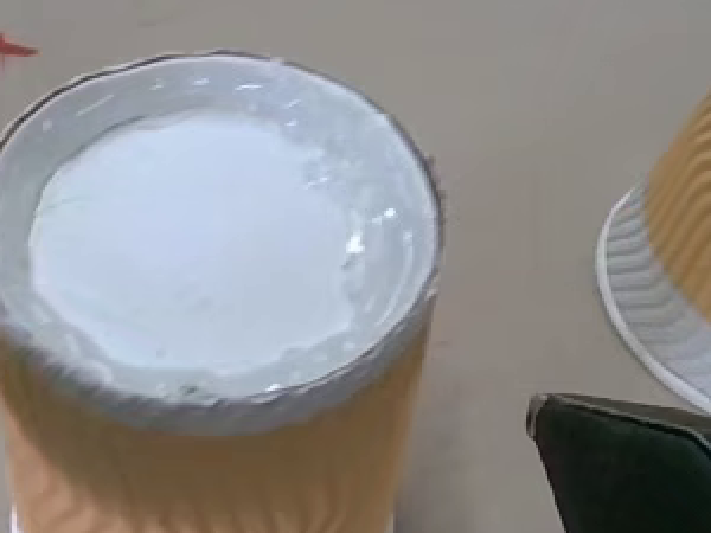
the cup @ column 209, row 382 depth estimate (centimeters) = 10
measured depth of the point at column 129, row 479 (centimeters) = 11
sensor-to-point at column 252, row 283 distance (centimeters) = 11
